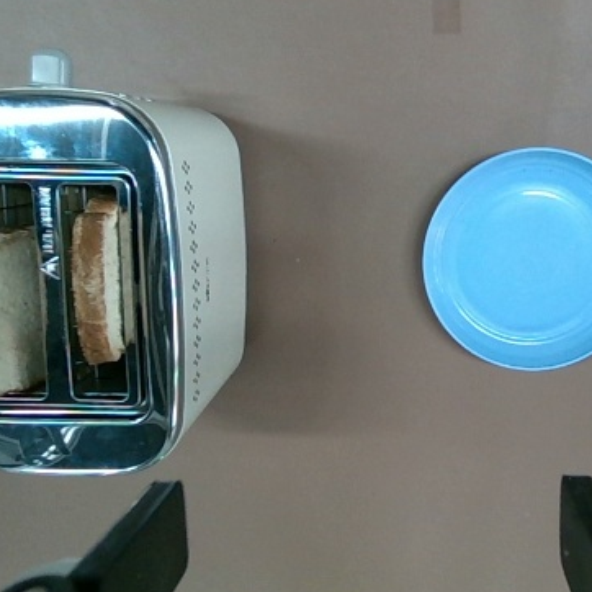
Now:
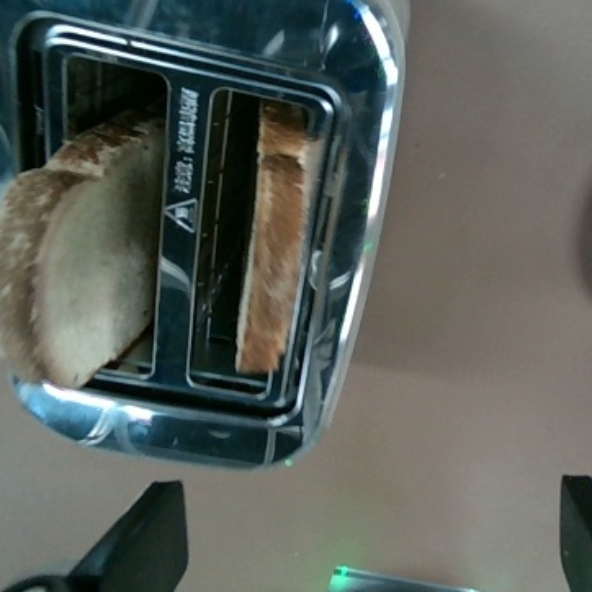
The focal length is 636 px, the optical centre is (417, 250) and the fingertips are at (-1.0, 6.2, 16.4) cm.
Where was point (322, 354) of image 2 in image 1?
[160, 357]
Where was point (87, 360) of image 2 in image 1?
out of view
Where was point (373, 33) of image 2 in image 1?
[141, 133]
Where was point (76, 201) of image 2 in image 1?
out of view
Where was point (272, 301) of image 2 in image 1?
[90, 294]
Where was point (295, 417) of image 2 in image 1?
[151, 411]
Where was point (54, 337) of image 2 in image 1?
out of view
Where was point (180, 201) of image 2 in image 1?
[49, 260]
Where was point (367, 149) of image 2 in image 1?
[152, 203]
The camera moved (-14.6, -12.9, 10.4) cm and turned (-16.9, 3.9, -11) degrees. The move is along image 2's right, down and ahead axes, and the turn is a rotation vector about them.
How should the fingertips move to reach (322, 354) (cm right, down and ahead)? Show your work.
Match in image 1: (160, 357)
Lens distortion: small
Corrected for the turn = (160, 357) rotated by (16.9, -3.9, 11) degrees = (108, 112)
Parallax in y = 112 - 354 = -242 px
Pixels from centre = 112 - 250 = -138 px
Depth = (focal length * move down - pixels from centre * move ahead) / parallax = (636 * (-12.9) - (-138) * 10.4) / (-242) = (-8204.4 - (-1435.2)) / (-242) = -6769.2 / (-242) = 28.0 cm
Right of the camera = (x - centre x) * depth / focal length = (322 - 417) * 28.0 / 636 = -4.2 cm
Down from the camera = (y - centre y) * depth / focal length = (354 - 250) * 28.0 / 636 = 4.6 cm
From the fingertips = (right, down, depth) - fingertips = (-4.2, 4.6, 28.0) - (-1.0, 6.2, 16.4) = (-3.2, -1.6, 11.6) cm
Between the fingers? no
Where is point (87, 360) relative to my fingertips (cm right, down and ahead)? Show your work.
Match in image 1: out of view, so can't triangulate
Depth by eye ≈ 25.9 cm
Right of the camera ≈ -13.6 cm
Down from the camera ≈ 4.5 cm
From the fingertips = (right, down, depth) - fingertips = (-13.6, 4.5, 25.9) - (-1.0, 6.2, 16.4) = (-12.6, -1.7, 9.5) cm
Between the fingers? no
